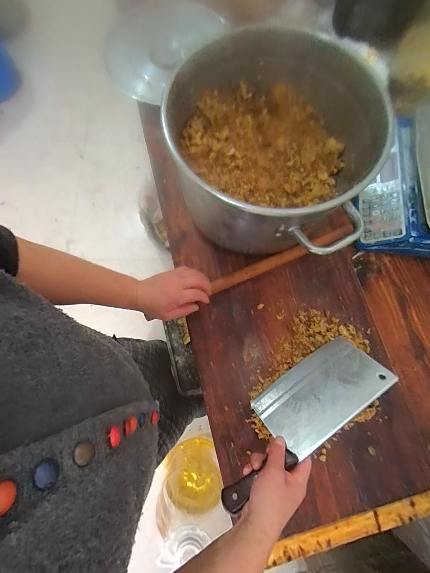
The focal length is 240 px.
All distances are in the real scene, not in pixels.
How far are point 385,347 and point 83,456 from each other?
0.556 meters

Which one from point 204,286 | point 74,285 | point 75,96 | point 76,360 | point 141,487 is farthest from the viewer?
point 75,96

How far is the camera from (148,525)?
75.0 centimetres

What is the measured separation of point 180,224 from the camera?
1.760 ft

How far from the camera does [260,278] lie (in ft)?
1.699

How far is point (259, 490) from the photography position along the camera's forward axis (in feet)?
1.015

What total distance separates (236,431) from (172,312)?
25.9 centimetres

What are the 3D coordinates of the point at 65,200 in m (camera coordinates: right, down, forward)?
(-0.737, -0.426, 1.197)

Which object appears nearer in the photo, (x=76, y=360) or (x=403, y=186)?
(x=76, y=360)

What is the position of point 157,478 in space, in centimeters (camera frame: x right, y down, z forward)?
(-21.5, 71.9, 90.6)

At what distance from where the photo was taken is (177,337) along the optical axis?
991 millimetres

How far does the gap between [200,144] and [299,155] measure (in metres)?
0.196

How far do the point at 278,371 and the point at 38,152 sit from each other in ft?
4.744

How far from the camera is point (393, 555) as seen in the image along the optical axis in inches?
33.44

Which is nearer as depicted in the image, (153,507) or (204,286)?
(204,286)

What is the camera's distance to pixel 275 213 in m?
0.333

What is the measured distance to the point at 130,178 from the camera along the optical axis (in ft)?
4.022

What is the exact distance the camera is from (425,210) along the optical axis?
0.467 metres

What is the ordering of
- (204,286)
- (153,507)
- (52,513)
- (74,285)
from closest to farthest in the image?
(52,513), (74,285), (204,286), (153,507)

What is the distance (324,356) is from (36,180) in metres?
1.453

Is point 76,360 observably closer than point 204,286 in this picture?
Yes

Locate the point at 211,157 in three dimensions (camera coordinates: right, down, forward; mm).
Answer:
(-6, -235, 443)

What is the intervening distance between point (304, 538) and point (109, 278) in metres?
0.545
